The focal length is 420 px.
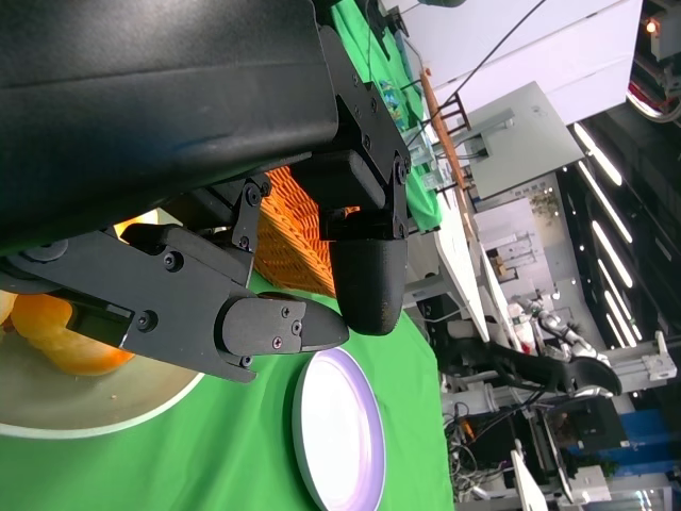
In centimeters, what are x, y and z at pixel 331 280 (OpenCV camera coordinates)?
(-1.7, 2.5, 44.1)

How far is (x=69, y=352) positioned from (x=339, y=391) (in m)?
0.383

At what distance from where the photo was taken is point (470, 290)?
157.8 centimetres

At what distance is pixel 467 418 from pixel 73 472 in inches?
115.39

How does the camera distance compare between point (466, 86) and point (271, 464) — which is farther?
point (466, 86)

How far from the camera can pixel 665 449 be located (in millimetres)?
4583

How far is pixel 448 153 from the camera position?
46.84 inches

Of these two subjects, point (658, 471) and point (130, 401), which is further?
point (658, 471)

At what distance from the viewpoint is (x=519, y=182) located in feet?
4.503

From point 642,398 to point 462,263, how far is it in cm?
462.1

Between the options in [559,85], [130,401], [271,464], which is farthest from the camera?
[559,85]

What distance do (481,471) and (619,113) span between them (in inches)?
154.05

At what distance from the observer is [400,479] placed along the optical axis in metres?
0.623

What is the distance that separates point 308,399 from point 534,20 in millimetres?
1904

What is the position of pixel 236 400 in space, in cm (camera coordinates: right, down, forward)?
(-10.2, 13.2, 38.1)

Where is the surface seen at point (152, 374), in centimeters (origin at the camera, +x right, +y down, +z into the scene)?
(-12.0, 7.2, 25.4)

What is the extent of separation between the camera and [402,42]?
148.8cm

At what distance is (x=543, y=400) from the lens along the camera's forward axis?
2758 mm

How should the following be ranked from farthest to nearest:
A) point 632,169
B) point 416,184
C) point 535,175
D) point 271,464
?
point 632,169 > point 535,175 > point 416,184 > point 271,464

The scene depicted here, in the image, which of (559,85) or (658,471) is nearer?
(559,85)

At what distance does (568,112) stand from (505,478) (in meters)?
2.682

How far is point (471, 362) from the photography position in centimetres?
221.5

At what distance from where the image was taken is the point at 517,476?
1560 mm
